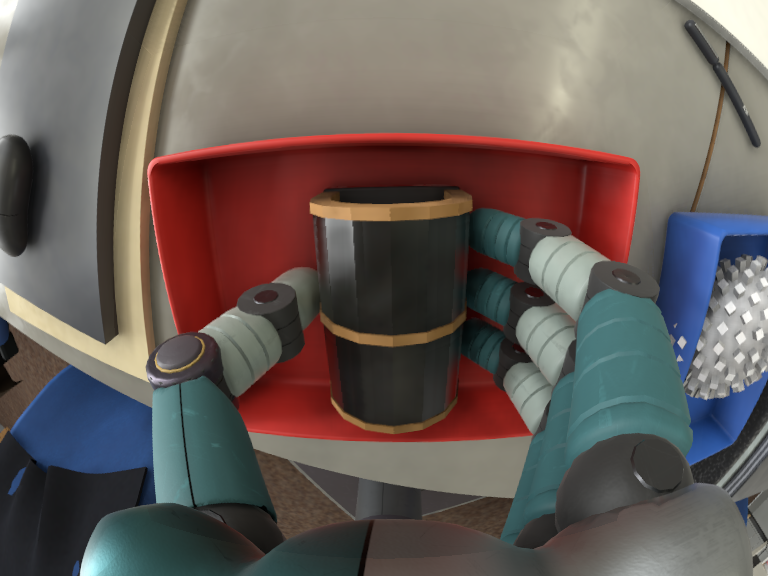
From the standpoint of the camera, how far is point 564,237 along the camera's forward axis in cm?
13.8

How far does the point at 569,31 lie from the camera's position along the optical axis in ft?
0.519

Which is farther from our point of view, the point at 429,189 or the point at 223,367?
the point at 429,189

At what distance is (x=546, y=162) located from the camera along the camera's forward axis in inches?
7.50

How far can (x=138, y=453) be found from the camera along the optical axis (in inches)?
10.48

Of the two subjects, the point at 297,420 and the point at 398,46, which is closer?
the point at 398,46

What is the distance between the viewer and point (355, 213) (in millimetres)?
131

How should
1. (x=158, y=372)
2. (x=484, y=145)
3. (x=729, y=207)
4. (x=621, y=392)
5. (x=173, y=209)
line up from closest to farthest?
(x=621, y=392), (x=158, y=372), (x=484, y=145), (x=173, y=209), (x=729, y=207)

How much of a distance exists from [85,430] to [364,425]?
0.429m

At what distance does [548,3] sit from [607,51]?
0.170ft

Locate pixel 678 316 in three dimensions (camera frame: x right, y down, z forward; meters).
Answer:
(0.225, 0.022, 0.195)

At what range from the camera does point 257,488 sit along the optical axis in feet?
0.280

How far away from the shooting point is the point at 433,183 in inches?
7.86

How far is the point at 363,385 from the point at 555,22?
251mm

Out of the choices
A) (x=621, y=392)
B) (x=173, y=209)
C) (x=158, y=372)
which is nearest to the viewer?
(x=621, y=392)

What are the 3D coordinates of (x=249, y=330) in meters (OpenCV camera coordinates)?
(-0.060, 0.019, 0.146)

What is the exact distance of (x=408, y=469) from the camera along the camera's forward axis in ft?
0.988

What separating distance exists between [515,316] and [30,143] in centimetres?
38.4

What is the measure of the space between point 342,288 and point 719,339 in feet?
0.871

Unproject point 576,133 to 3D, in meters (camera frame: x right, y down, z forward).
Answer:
(0.126, -0.101, 0.185)

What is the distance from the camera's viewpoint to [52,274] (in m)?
0.201

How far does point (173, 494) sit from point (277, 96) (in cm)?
21.0

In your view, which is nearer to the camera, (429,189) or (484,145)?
(484,145)
